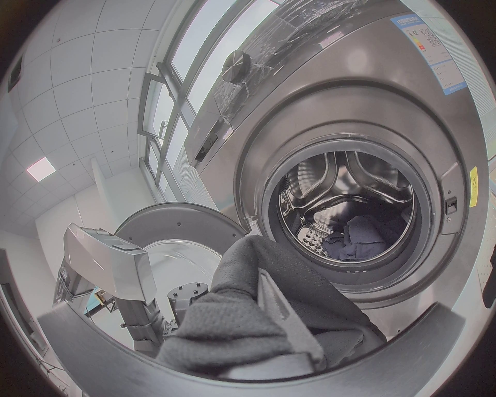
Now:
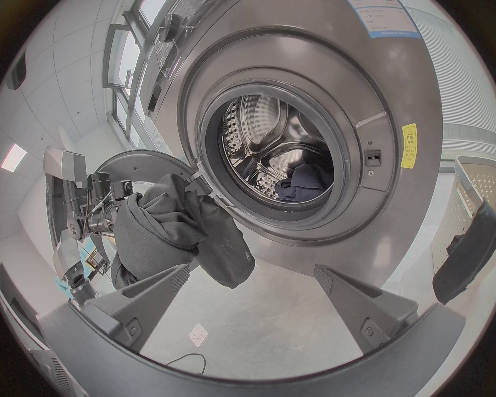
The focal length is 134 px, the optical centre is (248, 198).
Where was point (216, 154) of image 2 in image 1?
[273, 213]
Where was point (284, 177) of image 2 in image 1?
[329, 231]
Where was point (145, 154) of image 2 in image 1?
[191, 209]
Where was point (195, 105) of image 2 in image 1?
[262, 158]
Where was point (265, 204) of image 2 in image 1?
[325, 266]
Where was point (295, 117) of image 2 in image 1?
[344, 169]
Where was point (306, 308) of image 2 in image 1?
out of view
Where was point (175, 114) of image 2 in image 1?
[232, 167]
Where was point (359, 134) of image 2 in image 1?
[442, 185]
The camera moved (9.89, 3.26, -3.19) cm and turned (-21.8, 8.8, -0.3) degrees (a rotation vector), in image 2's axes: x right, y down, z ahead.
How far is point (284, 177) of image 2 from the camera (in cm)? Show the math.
Match in image 1: (329, 231)
Lens distortion: too large to triangulate
Depth by eye ≈ 60.8 cm
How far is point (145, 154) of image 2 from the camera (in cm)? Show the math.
Match in image 1: (191, 209)
Lens distortion: too large to triangulate
Depth by eye ≈ 28.8 cm
